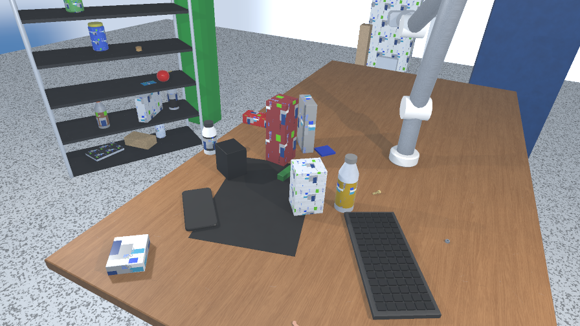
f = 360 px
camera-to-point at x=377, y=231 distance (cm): 85.9
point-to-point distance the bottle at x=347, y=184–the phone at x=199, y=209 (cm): 38.0
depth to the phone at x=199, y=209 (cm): 91.1
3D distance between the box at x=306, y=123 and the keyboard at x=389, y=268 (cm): 53.5
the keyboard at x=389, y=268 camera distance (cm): 76.1
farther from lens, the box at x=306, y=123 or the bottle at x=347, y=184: box
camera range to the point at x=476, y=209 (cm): 97.1
